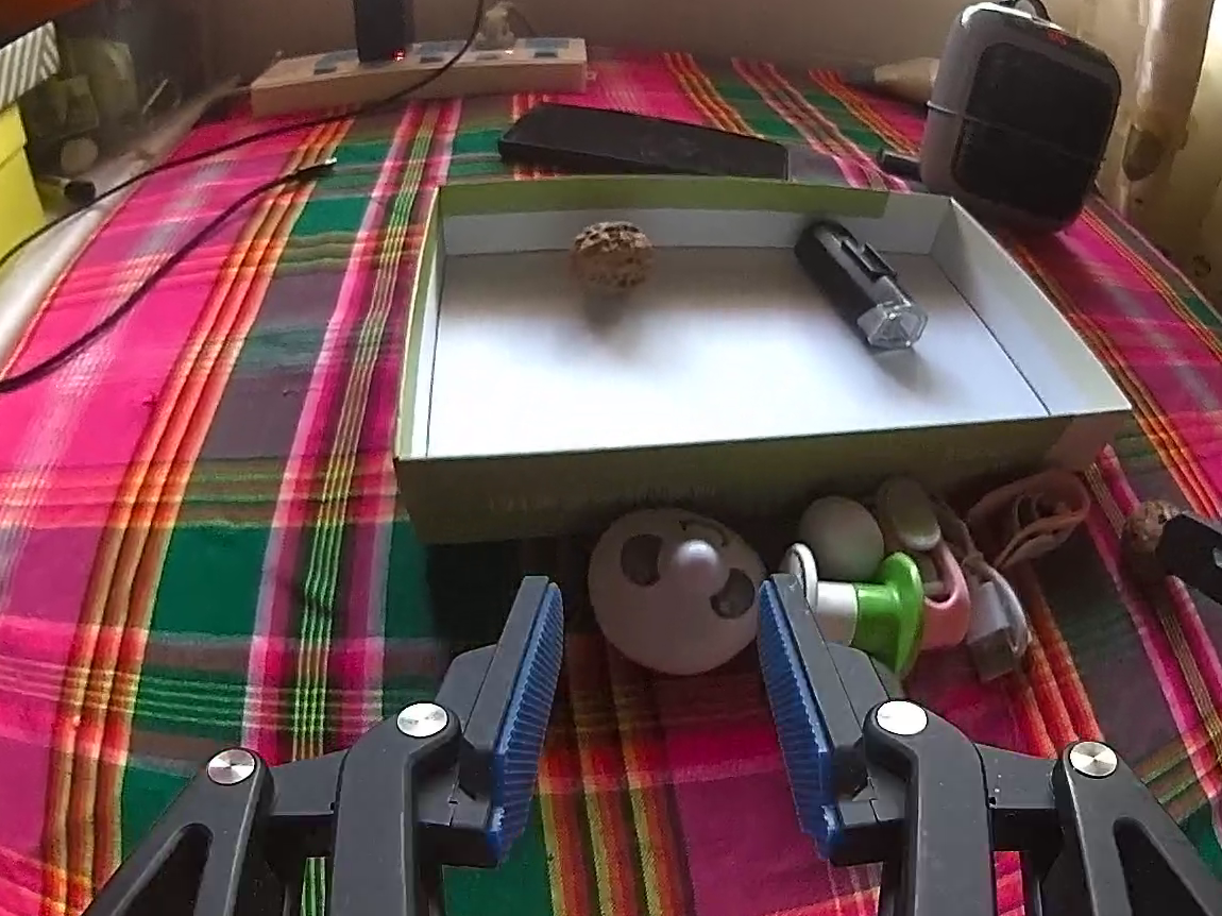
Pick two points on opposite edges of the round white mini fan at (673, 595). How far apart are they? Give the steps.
Real span ≈ 4.1 cm
Edge pixels: (663, 674), (684, 510)
Span in the image = √((684 − 663)² + (674 − 510)²) = 165 px
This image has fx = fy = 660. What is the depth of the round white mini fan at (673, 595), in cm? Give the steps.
Distance from the camera = focal length × real span ÷ span in the image = 660 × 4.1 ÷ 165 = 16.4 cm
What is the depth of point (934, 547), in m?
0.166
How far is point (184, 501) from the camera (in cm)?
16.8
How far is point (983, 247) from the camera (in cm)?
26.6
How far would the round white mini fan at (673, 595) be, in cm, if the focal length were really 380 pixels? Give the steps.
Distance from the camera = focal length × real span ÷ span in the image = 380 × 4.1 ÷ 165 = 9.4 cm
